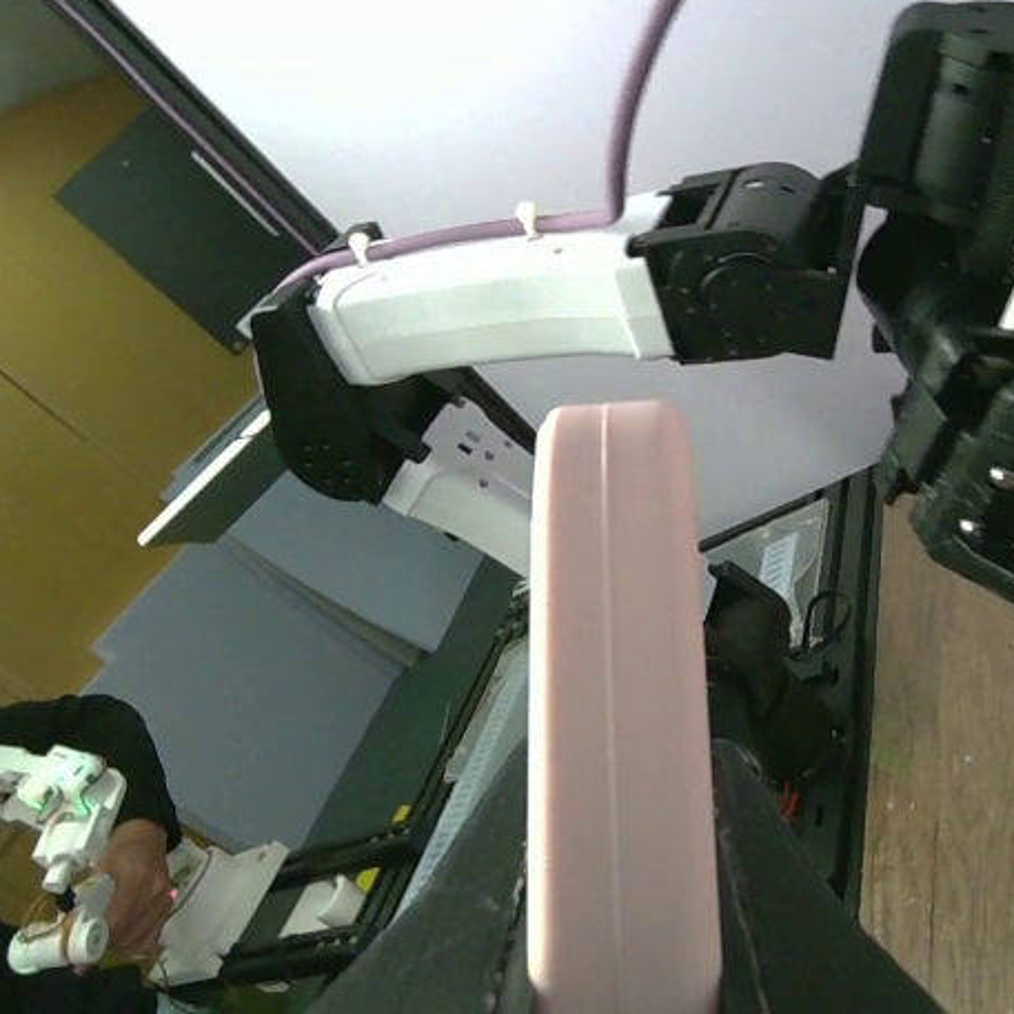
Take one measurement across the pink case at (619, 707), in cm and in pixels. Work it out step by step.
Actual span ≈ 1.2 cm
Opposite edges: (531, 707), (706, 707)
Span in pixels = 706 - 531 = 175 px
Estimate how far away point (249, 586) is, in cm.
338.2
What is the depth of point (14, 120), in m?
3.130
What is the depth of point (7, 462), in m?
2.993
